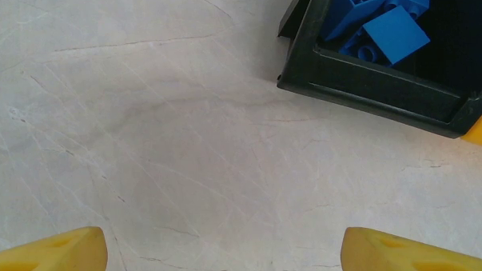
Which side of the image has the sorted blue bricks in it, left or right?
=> Right
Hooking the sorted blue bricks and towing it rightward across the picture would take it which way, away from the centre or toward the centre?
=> Away from the centre
